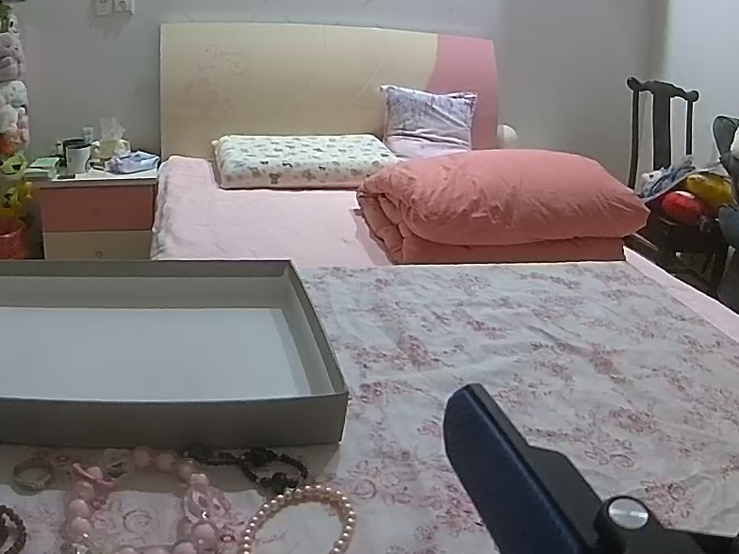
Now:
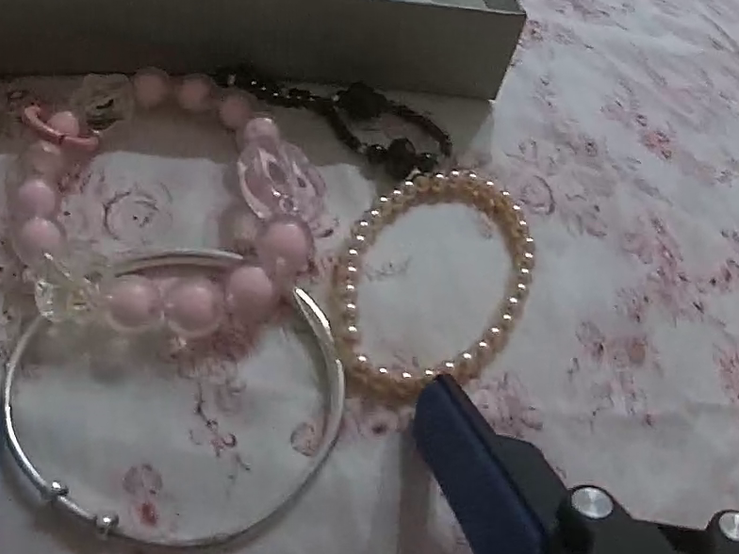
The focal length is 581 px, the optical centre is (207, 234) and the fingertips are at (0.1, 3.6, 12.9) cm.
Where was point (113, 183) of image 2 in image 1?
[126, 506]
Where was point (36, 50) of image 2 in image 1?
[73, 434]
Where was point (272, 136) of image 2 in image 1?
[204, 482]
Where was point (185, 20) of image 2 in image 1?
[157, 422]
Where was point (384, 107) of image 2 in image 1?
[272, 457]
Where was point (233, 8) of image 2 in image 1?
[182, 415]
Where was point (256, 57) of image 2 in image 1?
[202, 436]
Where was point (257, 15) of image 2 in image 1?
[200, 415]
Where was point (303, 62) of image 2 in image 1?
[224, 438]
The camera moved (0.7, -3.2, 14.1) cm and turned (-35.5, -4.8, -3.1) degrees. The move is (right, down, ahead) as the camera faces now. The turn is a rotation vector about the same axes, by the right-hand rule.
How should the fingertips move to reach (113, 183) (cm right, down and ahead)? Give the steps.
Same point in image 1: (126, 506)
Lens distortion: too large to triangulate
Depth ≈ 15.2 cm
Right of the camera = (x - centre x) × depth / focal length = (113 - 207) × 15.2 / 581 = -2.5 cm
Down from the camera = (y - centre y) × depth / focal length = (183 - 234) × 15.2 / 581 = -1.3 cm
Offset = (right, down, depth) - fingertips = (-2.5, -1.3, 15.2) - (0.1, 3.6, 12.9) = (-2.6, -4.9, 2.3) cm
Between the fingers? no
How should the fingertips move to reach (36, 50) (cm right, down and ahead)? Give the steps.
Same point in image 1: (73, 434)
Lens distortion: large, but it mostly cancels out here
Without the rotation = (73, 434) rotated by (35.5, 4.8, 3.1) degrees = (126, 55)
Disparity in x = 126 - 36 = 90 px
Pixels from centre = 126 - 207 = -81 px
Depth = (focal length × move right - pixels from centre × move ahead) / disparity = (581 × 0.7 - (-81) × 14.1) / 90 = (406.7 - (-1142.1)) / 90 = 1548.8 / 90 = 17.2 cm
Right of the camera ≈ -5.4 cm
Down from the camera ≈ -5.8 cm
Offset = (right, down, depth) - fingertips = (-5.4, -5.8, 17.2) - (0.1, 3.6, 12.9) = (-5.5, -9.4, 4.3) cm
Between the fingers? no
